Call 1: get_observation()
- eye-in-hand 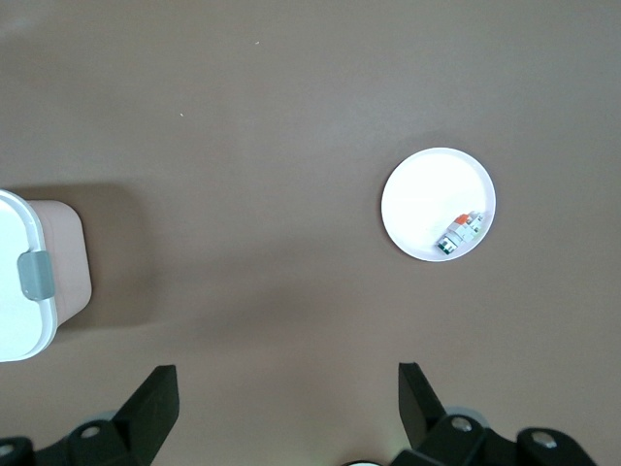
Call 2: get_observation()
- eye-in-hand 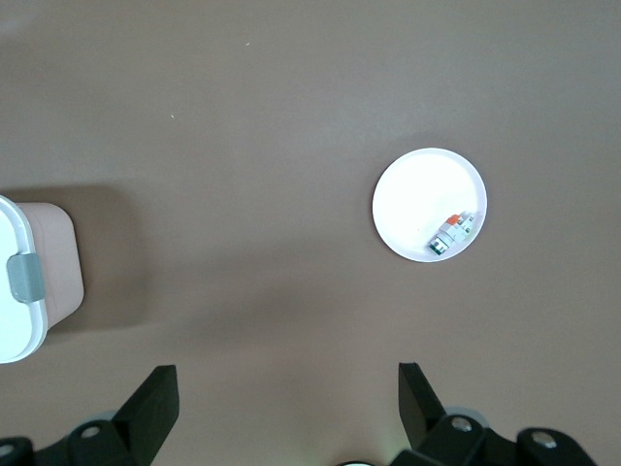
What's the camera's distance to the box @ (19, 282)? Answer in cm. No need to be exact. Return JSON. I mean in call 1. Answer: {"estimate_cm": 49}
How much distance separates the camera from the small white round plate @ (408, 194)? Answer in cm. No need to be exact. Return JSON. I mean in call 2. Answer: {"estimate_cm": 62}
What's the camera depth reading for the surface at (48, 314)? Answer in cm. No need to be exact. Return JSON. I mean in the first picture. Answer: {"estimate_cm": 50}
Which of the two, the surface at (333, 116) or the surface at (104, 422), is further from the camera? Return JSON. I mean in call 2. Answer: {"estimate": "surface at (333, 116)"}
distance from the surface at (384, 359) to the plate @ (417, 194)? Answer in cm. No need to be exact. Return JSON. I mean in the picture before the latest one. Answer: {"estimate_cm": 29}
